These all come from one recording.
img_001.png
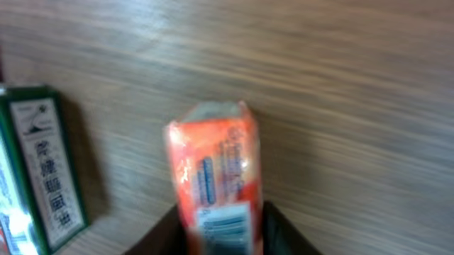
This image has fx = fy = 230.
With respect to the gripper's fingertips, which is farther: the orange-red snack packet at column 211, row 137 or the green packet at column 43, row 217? The green packet
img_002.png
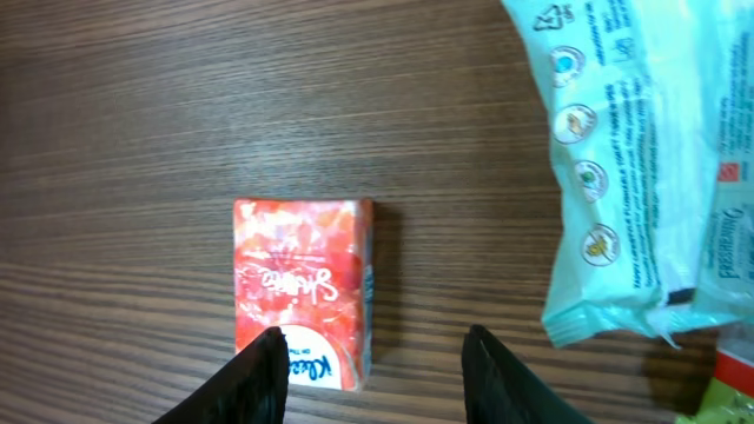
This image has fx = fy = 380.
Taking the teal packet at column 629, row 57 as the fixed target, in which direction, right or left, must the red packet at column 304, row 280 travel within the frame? Right
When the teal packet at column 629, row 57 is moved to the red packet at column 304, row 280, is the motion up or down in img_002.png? Down
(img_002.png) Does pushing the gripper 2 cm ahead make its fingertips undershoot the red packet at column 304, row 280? Yes
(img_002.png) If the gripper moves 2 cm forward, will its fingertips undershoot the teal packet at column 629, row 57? Yes
